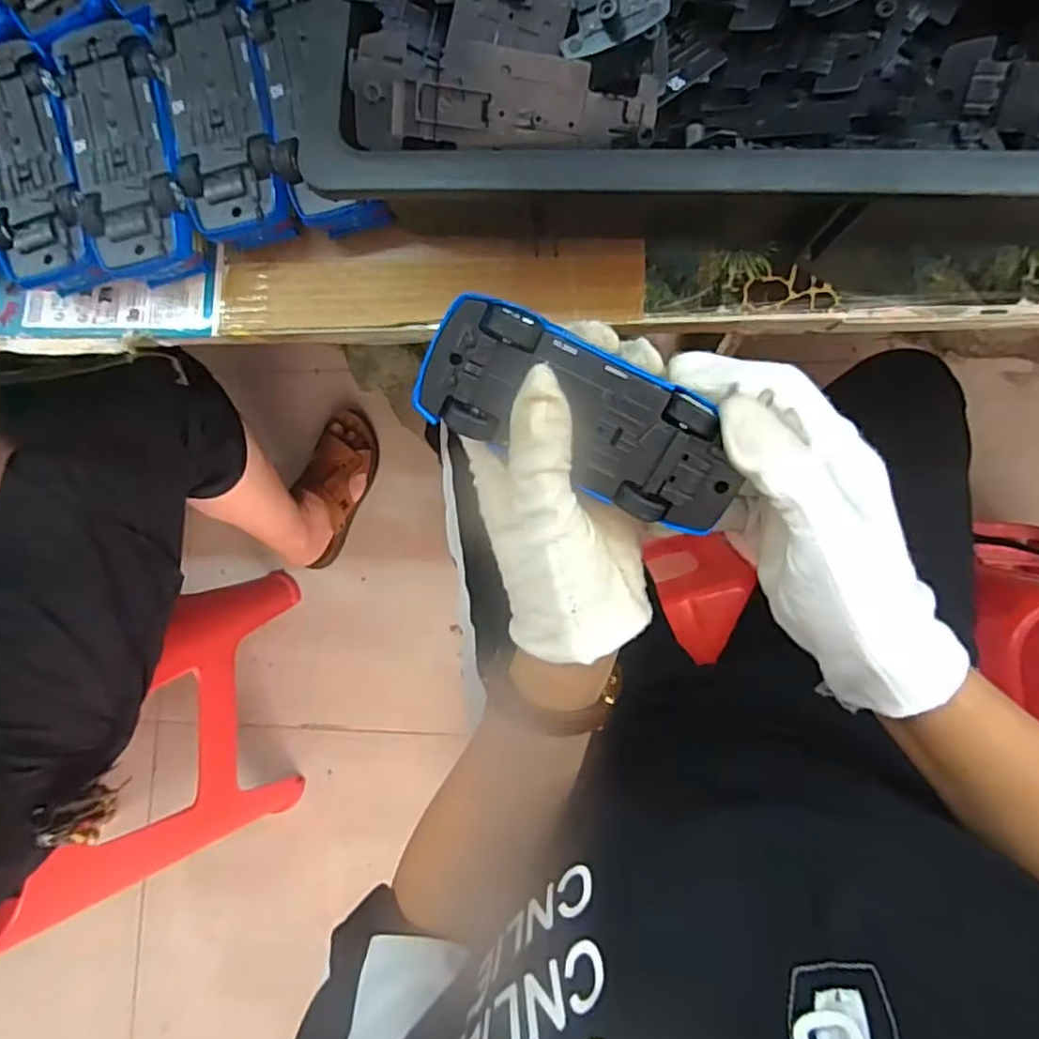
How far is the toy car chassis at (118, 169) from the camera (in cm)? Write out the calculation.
Opposite edges: (86, 27), (158, 284)
True size ≈ 14.6 cm
Size in pixels = √((158 − 86)² + (284 − 27)²) = 267 px
Focal length ≈ 640 px
Distance = focal length × true size ÷ size in pixels = 640 × 14.6 ÷ 267 = 35.0 cm
